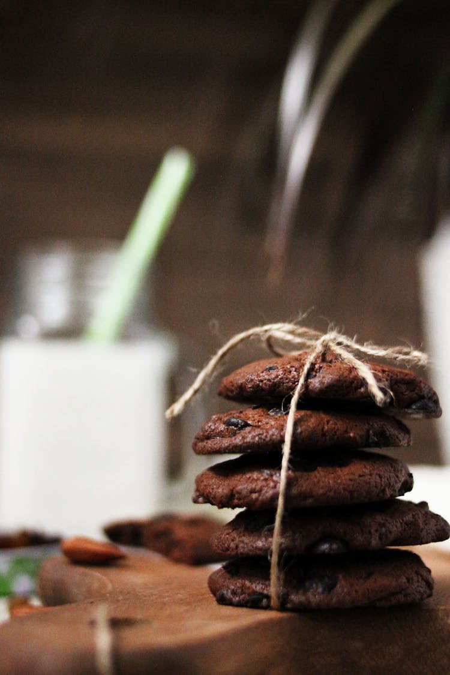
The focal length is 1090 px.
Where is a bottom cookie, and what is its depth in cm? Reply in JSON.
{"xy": [326, 581], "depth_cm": 31.3}
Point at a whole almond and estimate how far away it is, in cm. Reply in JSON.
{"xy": [90, 551], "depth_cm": 38.5}
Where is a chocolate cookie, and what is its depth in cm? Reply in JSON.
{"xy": [330, 384], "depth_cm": 32.0}
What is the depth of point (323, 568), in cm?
31.8
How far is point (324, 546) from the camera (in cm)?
31.3
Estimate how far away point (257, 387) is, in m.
0.331
